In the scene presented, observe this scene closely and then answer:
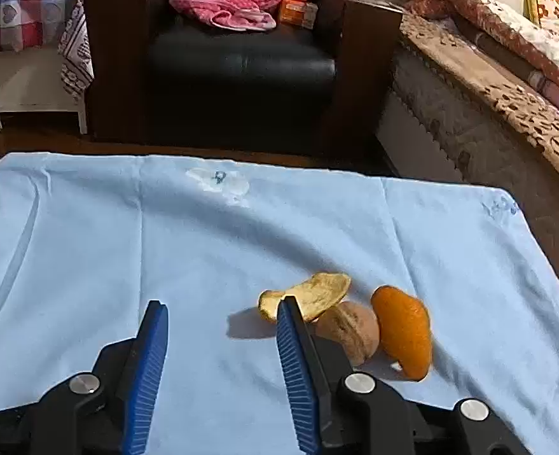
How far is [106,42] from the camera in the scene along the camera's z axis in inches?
36.35

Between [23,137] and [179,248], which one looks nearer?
[179,248]

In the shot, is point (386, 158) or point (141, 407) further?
point (386, 158)

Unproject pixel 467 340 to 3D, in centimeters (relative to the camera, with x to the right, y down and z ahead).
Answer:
(14.0, 8.3, 25.6)

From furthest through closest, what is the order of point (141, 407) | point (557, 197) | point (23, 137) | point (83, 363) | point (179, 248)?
point (23, 137)
point (557, 197)
point (179, 248)
point (83, 363)
point (141, 407)

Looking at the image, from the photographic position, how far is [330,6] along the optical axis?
1088mm

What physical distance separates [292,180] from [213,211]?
3.08 inches

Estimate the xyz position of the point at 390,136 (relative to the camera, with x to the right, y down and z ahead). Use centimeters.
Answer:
(35.8, -28.1, 118.5)

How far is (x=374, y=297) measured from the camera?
23.8 cm

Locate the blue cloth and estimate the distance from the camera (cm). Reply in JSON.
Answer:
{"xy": [93, 274], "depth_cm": 23.5}

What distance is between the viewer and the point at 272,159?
1.245m

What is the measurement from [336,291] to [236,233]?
0.275ft

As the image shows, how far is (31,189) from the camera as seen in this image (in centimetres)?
26.4

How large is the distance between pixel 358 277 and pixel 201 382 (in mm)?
130

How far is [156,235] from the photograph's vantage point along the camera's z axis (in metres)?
0.270

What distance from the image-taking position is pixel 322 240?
0.290 metres

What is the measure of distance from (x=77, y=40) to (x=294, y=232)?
38.35 inches

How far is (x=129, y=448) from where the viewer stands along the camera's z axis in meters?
0.063
